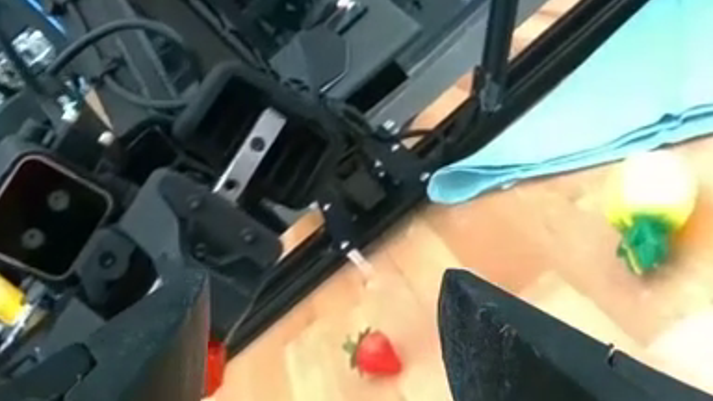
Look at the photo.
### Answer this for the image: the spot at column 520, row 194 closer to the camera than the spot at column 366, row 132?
Yes

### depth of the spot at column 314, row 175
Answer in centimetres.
Approximately 25.2 cm

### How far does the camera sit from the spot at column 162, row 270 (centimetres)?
Approximately 19.5 cm

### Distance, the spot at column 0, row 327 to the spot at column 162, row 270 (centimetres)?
Approximately 211.0 cm

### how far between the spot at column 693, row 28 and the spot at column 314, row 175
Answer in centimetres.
Approximately 42.1 cm

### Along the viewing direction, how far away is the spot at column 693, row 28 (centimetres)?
Approximately 52.8 cm

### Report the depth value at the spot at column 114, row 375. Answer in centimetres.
Approximately 6.3 cm

